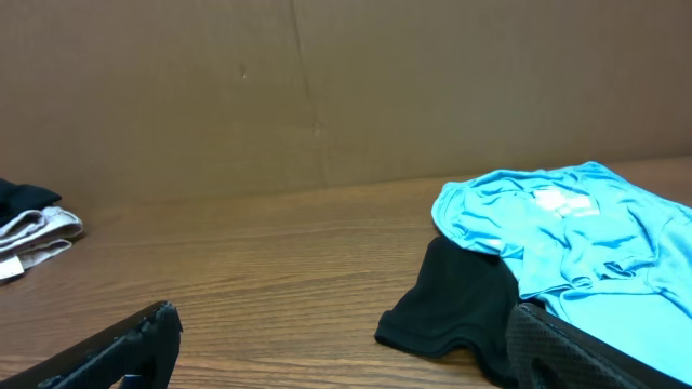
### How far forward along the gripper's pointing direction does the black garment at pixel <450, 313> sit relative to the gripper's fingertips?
18.3 cm.

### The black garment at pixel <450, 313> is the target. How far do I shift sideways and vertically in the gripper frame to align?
10.1 cm right and 17.1 cm down.

